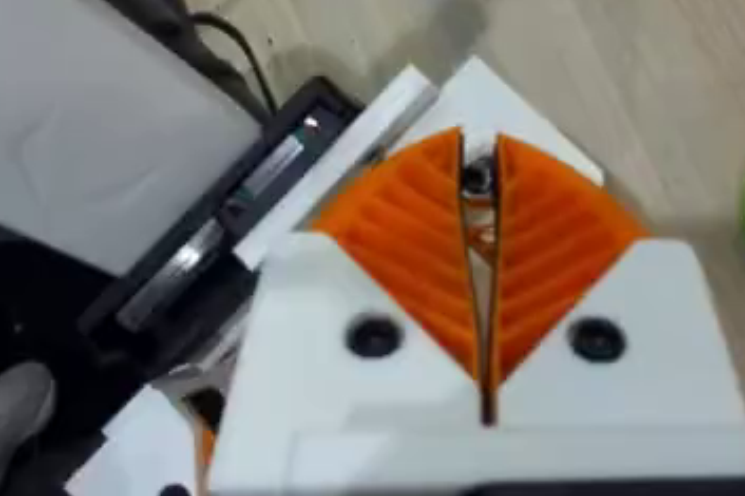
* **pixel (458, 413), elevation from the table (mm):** 304
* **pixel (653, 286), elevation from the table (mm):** 282
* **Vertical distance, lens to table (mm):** 388
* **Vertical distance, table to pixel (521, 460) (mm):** 311
